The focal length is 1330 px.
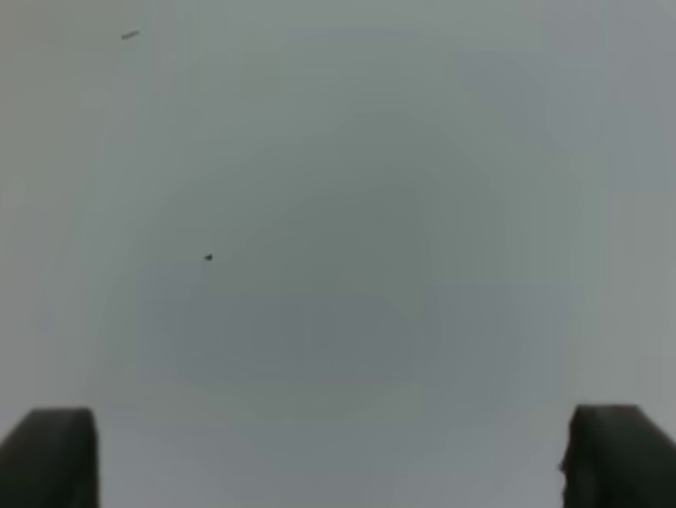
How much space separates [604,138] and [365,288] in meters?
0.105

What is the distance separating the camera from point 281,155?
1.597 feet

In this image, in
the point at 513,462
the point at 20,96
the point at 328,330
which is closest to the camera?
the point at 513,462

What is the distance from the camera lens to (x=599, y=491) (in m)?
0.107

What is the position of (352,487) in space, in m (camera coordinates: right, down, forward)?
(0.004, 0.070, 0.407)

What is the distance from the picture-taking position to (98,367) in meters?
0.439

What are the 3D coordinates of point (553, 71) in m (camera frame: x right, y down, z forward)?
(0.081, -0.068, 0.499)

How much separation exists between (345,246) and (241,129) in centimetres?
6.9

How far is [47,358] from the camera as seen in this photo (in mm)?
443

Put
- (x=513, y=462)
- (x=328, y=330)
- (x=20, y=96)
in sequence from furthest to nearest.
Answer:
1. (x=20, y=96)
2. (x=328, y=330)
3. (x=513, y=462)

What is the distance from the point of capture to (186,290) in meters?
0.455

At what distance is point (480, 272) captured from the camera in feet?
1.472

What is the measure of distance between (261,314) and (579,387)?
105 mm

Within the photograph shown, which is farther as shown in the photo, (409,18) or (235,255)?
(409,18)

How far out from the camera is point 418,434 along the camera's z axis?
0.416 meters

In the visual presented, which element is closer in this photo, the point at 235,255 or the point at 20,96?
the point at 235,255

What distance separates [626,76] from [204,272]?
0.173 metres

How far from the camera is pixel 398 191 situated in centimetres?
47.2

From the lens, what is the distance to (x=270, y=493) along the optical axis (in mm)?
408

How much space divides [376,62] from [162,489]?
0.189m

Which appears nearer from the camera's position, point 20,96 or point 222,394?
point 222,394

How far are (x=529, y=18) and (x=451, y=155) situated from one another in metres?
0.075

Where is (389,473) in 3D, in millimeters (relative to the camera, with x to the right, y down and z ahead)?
(15, 66, 408)
